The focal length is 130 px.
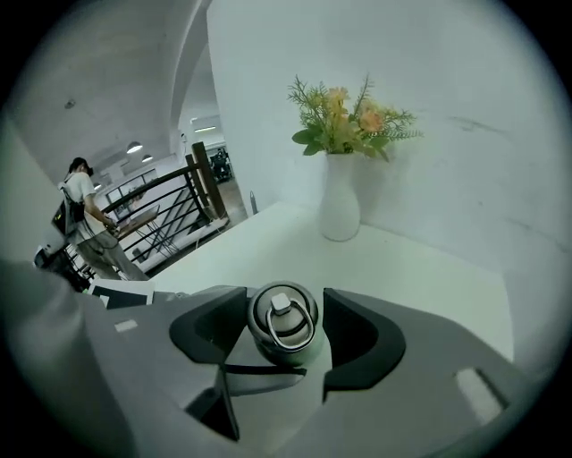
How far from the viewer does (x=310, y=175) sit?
420mm

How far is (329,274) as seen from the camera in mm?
259

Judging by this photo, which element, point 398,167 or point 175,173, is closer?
point 398,167

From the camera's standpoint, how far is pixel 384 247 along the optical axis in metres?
0.282

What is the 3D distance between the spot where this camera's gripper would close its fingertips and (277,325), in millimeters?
34

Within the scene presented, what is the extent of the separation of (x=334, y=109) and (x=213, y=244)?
45.7 centimetres

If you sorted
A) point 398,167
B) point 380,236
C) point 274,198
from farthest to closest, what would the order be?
1. point 274,198
2. point 380,236
3. point 398,167

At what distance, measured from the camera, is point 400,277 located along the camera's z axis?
21.2 cm

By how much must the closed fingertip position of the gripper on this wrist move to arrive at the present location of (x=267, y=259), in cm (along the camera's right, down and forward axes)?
(-4.0, 3.2, 21.1)

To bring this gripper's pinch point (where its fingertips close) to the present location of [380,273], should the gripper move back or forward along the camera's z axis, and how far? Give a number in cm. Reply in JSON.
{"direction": "forward", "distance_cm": 12.7}

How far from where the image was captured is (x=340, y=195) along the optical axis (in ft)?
0.871

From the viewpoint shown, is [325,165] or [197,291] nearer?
[197,291]

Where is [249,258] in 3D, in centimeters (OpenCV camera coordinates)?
(-9.4, 8.6, 32.8)

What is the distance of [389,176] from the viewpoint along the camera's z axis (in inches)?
10.09

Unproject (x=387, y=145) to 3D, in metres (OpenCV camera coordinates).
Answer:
(0.218, -0.173, 0.225)

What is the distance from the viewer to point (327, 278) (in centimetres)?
25.1

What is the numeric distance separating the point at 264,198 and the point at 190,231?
1.839m

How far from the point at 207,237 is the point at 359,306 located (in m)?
2.067

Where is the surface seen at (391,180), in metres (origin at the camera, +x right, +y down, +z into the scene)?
(0.242, -0.104, 0.257)

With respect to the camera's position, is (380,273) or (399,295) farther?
(380,273)

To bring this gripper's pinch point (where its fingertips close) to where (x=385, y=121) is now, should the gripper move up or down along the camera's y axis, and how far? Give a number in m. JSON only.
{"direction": "up", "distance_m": 0.205}

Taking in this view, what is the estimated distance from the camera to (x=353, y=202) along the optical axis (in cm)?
26.8

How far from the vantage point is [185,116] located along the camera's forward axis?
2252 mm

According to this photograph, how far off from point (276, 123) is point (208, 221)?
196.6cm

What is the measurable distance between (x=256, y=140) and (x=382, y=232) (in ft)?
1.898

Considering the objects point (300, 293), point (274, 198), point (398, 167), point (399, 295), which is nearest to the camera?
point (300, 293)

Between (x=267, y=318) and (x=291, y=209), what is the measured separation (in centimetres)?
44.8
